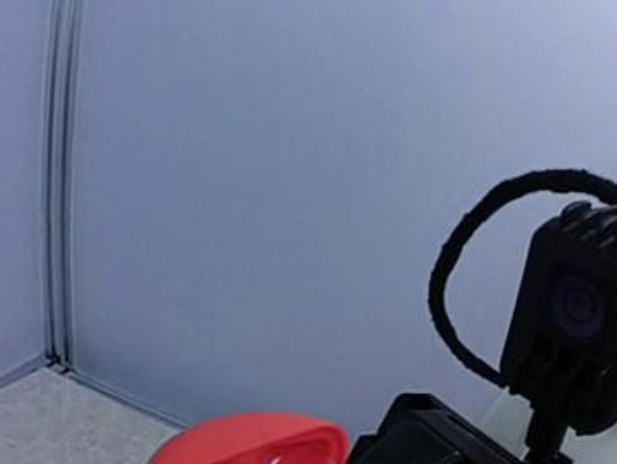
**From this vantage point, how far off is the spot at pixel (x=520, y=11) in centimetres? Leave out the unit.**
54.8

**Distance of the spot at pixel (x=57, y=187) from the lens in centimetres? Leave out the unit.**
81.1

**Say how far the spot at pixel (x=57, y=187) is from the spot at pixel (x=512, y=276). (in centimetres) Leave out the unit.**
59.7

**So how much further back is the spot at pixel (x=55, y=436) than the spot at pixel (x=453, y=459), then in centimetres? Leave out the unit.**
51.4

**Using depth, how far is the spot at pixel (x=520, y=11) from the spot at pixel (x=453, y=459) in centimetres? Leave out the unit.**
50.1

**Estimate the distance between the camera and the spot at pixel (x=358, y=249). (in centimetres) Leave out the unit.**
66.9

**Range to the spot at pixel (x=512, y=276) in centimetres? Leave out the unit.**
61.0

